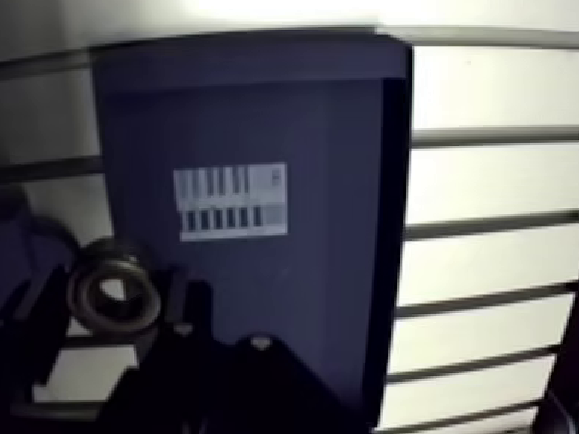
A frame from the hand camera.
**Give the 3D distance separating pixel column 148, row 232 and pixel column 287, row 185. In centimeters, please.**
roughly 6.8 cm

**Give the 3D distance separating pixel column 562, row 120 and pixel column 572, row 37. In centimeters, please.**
roughly 4.4 cm

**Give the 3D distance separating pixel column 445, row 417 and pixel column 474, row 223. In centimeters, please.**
roughly 14.4 cm

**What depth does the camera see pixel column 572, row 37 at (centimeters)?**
It's about 26.1 cm away.

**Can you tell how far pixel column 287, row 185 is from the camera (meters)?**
Its depth is about 0.258 m.

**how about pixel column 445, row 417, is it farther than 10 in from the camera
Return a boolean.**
true

